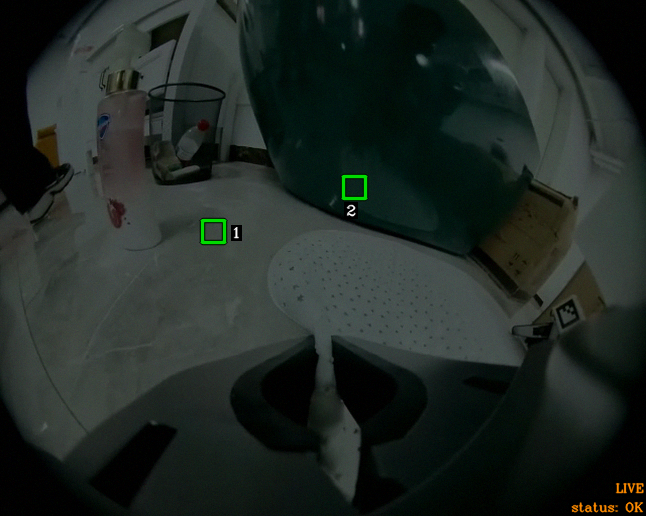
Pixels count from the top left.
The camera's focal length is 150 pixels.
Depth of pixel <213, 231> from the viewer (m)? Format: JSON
{"estimate_m": 0.196}
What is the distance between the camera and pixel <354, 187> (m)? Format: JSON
{"estimate_m": 0.320}
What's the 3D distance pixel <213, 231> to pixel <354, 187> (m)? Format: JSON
{"estimate_m": 0.290}
